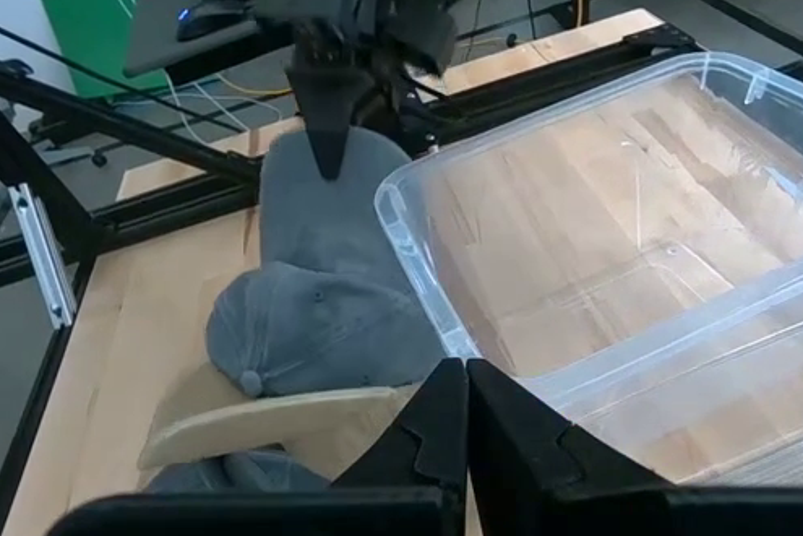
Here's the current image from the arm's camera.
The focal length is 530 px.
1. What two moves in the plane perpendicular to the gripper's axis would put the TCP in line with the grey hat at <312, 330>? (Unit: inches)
3.2 in to the left; 3.5 in down
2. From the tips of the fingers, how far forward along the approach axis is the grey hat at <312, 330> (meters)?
0.216 m
